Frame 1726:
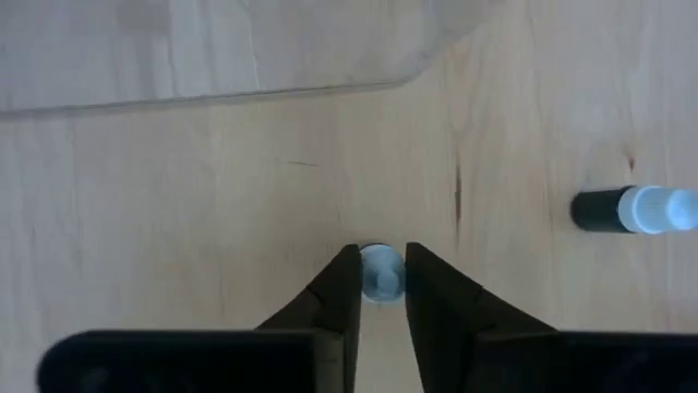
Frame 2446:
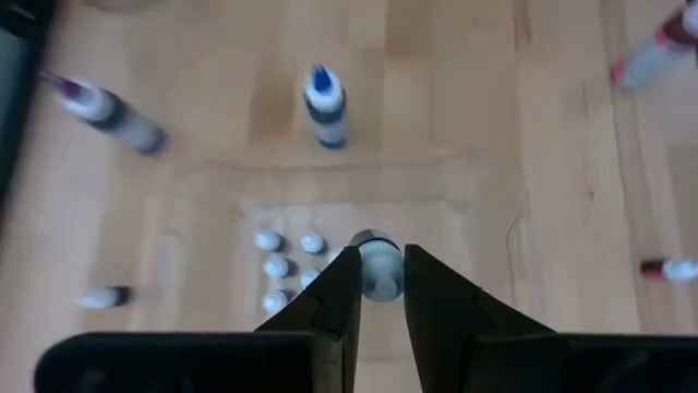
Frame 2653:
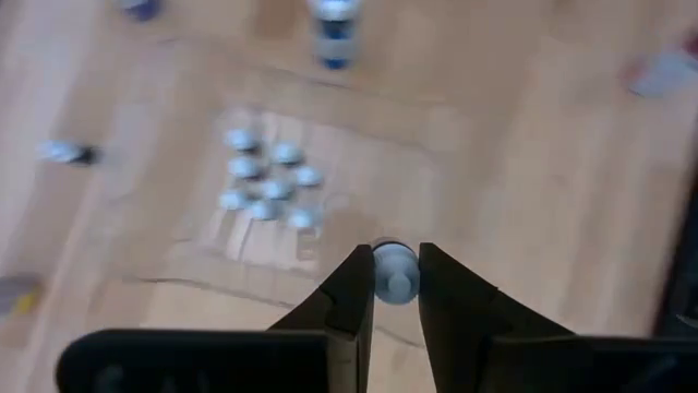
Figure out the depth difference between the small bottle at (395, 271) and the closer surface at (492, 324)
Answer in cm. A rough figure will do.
3 centimetres

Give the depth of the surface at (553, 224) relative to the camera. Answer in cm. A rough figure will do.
35 centimetres

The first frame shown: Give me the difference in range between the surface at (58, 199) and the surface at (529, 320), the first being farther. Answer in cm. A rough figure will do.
6 centimetres

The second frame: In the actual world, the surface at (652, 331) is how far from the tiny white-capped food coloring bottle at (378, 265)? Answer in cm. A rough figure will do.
34 centimetres

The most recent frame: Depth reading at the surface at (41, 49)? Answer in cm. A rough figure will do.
34 centimetres

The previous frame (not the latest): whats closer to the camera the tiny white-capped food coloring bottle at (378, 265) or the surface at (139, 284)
The tiny white-capped food coloring bottle at (378, 265)

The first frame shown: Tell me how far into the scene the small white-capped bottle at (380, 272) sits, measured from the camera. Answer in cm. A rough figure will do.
10 centimetres

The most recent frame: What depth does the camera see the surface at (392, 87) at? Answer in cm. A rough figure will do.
35 centimetres

